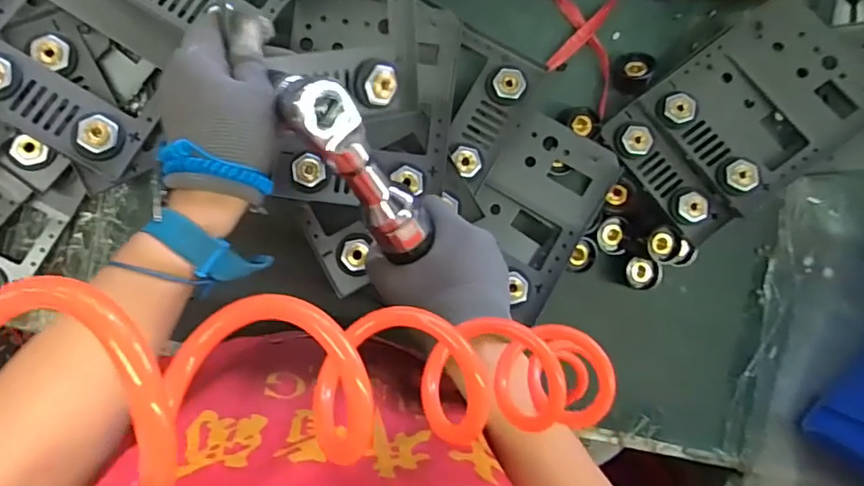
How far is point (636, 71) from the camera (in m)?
0.56
